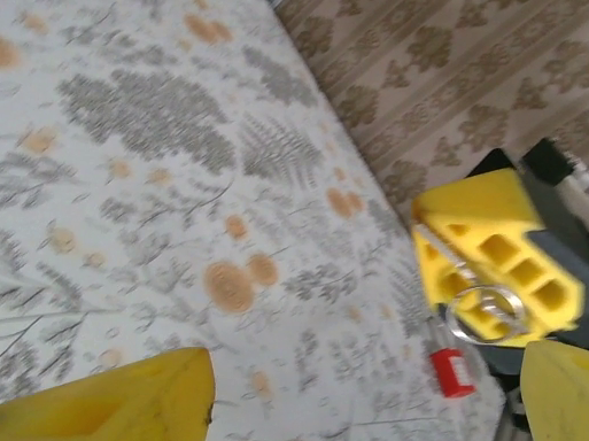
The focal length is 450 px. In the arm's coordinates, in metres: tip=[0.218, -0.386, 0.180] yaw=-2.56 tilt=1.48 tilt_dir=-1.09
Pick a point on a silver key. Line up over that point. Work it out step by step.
Silver key: pixel (462, 260)
Spot straight below the gripper: below the image
Error right in the image ≈ 0.034 m
Error up in the image ≈ 0.053 m
Image right, in the arm's axes = (cos(yaw), sin(yaw)) = (cos(-2.56), sin(-2.56)) = (-0.836, -0.549)
Image up, in the arm's axes = (-sin(yaw), cos(yaw)) = (0.549, -0.836)
Move = error right · image right + error up · image up = 0.034 · (-0.836, -0.549) + 0.053 · (0.549, -0.836) = (0.001, -0.063) m
New position = tip + move = (0.218, -0.386) + (0.001, -0.063) = (0.219, -0.449) m
Length of the move = √(0.001² + (-0.063)²) = 0.063 m
Already lined up (within 0.02 m)? 0.063 ≥ 0.02, so no
